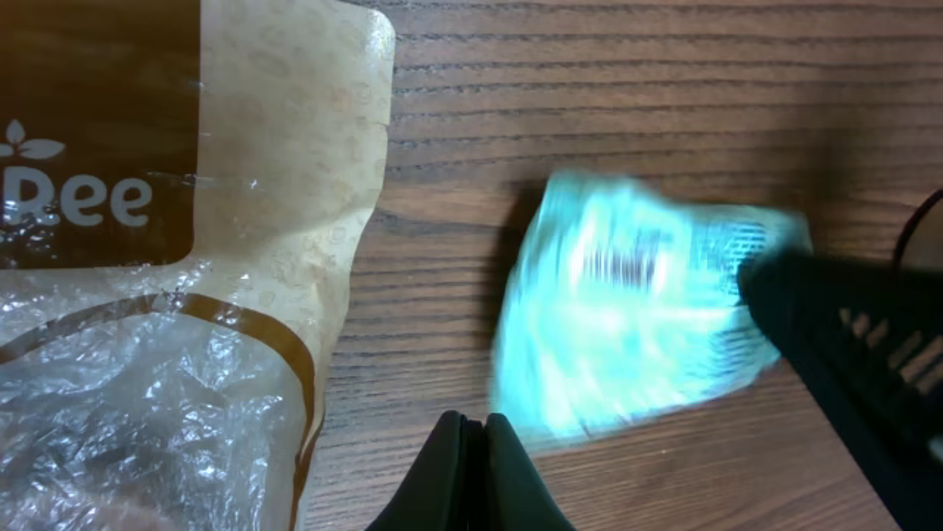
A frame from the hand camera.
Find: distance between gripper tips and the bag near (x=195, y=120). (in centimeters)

8.7 centimeters

